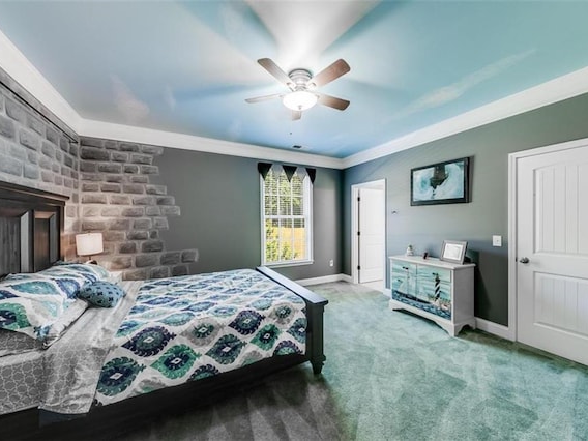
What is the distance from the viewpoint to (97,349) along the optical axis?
1.43m

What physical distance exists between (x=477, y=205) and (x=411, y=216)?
0.96 meters

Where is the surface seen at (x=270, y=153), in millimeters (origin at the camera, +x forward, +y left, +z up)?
(4544, 429, 1220)

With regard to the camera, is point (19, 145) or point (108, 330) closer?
point (108, 330)

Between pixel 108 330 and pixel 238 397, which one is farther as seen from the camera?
pixel 238 397

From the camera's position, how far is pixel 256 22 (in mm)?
1635

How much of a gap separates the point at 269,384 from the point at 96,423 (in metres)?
1.13

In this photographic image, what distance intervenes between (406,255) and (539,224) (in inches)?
61.7

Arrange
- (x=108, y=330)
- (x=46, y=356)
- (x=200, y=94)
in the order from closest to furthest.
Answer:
(x=46, y=356)
(x=108, y=330)
(x=200, y=94)

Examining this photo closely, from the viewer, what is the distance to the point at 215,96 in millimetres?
2619

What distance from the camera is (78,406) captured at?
4.39 feet

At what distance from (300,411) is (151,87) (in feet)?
10.1

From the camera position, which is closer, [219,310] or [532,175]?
[219,310]

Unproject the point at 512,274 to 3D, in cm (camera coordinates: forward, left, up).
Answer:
(274, -240, -60)

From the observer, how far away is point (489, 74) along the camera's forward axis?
88.9 inches

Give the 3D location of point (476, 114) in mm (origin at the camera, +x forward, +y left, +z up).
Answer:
(3001, -2195, 1273)

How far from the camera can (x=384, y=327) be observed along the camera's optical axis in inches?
121

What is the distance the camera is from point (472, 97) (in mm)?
2706

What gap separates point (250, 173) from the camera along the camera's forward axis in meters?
4.39

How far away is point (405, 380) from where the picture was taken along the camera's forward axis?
2072 mm

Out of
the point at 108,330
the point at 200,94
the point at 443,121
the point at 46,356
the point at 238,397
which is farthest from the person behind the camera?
the point at 443,121

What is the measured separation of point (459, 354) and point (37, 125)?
4590 mm

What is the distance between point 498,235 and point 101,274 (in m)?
4.29
